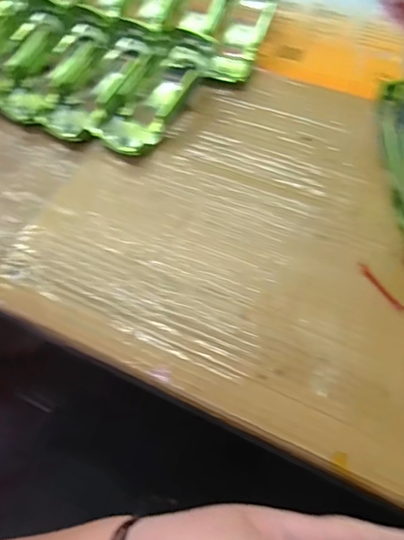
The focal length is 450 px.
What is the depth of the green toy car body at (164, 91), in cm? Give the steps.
Edge pixels: (206, 36), (117, 153)
Physical span ≈ 13.1 cm
Span in pixels = √((206 − 117)² + (153 − 36)²) = 147 px
Depth = focal length × physical span ÷ span in pixels = 450 × 13.1 ÷ 147 = 40.1 cm
